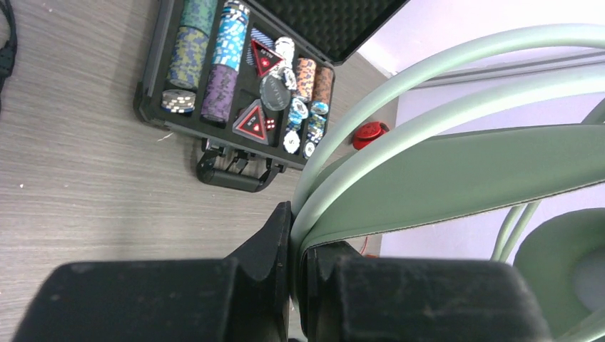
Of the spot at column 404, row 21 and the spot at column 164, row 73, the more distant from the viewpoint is the spot at column 404, row 21.
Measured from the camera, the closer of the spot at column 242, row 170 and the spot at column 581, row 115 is the spot at column 242, row 170.
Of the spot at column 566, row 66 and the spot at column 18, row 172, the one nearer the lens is the spot at column 18, row 172.
